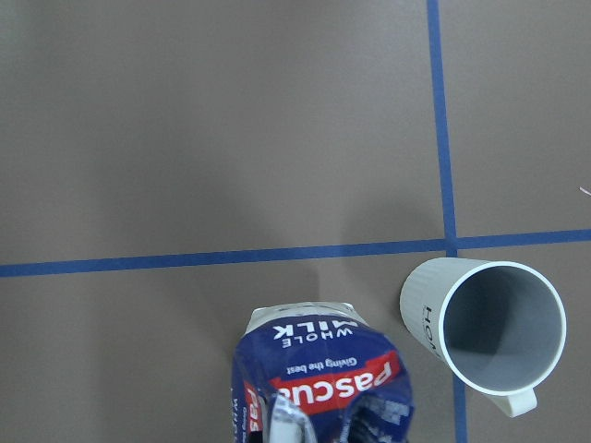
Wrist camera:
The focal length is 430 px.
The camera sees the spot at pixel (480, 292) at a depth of 0.35 metres.
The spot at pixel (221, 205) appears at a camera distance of 0.36 metres.
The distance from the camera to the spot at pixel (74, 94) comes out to 0.35 metres.
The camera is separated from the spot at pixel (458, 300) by 0.36 metres.
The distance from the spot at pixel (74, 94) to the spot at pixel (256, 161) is 0.16 metres.
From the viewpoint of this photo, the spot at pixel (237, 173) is 0.36 metres away.
